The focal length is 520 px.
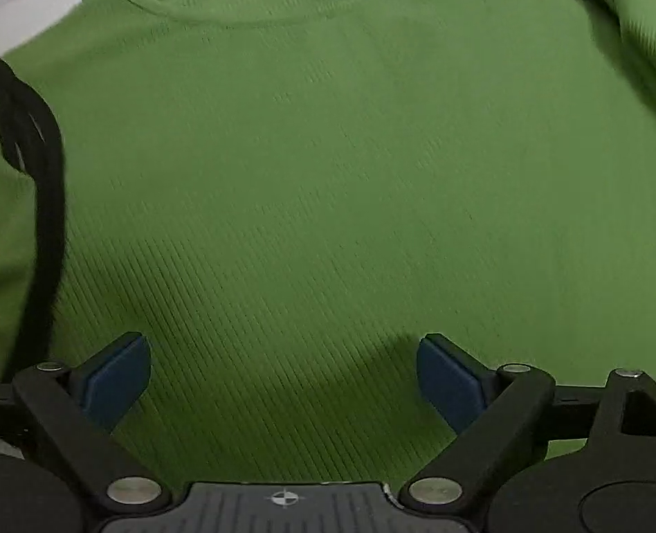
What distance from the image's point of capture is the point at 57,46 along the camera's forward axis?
223 millimetres

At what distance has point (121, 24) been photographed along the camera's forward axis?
0.225 metres

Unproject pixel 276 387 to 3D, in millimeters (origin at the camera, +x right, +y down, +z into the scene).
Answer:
(-16, 38, 160)

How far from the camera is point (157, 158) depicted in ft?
0.637

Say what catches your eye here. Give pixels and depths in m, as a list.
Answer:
- green shirt [351, 176]: 0.193 m

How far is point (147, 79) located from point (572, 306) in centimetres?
19.9

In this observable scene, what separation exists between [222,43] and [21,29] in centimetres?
16.2

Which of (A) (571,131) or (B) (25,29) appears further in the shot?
(B) (25,29)

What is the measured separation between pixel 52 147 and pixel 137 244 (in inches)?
2.53

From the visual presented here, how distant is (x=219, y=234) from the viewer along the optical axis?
0.181 m

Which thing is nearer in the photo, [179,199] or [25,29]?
[179,199]

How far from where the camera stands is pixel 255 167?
0.636ft

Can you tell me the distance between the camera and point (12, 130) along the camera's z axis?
194 mm

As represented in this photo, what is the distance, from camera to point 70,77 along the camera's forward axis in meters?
0.213

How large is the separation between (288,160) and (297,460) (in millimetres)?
109

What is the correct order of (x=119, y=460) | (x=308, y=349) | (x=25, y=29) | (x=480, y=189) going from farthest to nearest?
1. (x=25, y=29)
2. (x=480, y=189)
3. (x=308, y=349)
4. (x=119, y=460)

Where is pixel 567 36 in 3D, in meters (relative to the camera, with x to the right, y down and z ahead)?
(0.128, -0.116, 0.231)

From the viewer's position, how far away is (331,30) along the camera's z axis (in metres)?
0.229
